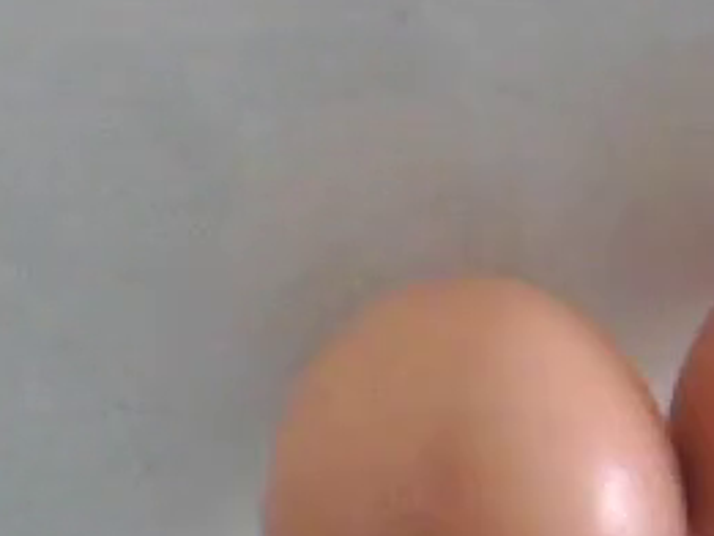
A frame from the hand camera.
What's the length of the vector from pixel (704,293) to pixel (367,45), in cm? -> Around 5.2 cm.
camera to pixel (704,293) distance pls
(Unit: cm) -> Around 16.1 cm.
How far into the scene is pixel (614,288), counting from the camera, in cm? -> Around 15.8 cm.
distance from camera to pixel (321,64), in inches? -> Around 5.5 in.
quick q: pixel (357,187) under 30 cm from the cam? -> Yes.
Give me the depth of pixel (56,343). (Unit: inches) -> Around 5.9 in.
